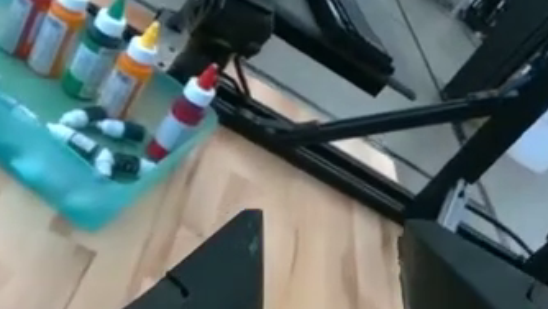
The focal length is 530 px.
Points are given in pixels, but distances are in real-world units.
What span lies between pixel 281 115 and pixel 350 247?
0.715 ft

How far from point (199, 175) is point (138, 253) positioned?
146 mm

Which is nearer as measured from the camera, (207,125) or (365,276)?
(207,125)

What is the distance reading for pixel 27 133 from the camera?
417 millimetres

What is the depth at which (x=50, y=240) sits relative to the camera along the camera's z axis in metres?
0.416

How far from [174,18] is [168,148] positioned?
0.692 feet

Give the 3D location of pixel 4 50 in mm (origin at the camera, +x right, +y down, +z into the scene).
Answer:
(-277, -107, 549)

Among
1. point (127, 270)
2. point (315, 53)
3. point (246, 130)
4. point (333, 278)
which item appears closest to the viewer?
point (127, 270)

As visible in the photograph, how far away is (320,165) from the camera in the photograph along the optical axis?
0.713 m

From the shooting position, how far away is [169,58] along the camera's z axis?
66.0cm

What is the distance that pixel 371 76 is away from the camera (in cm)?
106.4

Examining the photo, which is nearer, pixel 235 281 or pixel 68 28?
pixel 235 281

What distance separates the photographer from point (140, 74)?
0.523 metres

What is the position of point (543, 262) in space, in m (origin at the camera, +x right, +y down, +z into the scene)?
(0.400, 0.159, 0.774)

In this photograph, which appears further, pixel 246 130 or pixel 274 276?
pixel 246 130

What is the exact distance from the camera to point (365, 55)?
1048 millimetres

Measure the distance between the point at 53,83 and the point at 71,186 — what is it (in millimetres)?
179

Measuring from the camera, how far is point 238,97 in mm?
723

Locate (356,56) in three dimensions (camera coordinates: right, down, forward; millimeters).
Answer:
(165, -194, 1050)

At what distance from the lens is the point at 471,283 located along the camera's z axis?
7.5 cm

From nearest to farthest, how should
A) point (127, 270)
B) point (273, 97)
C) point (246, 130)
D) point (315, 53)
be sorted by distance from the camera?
point (127, 270), point (246, 130), point (273, 97), point (315, 53)

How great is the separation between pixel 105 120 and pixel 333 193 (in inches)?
12.50

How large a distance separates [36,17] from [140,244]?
25.3 cm
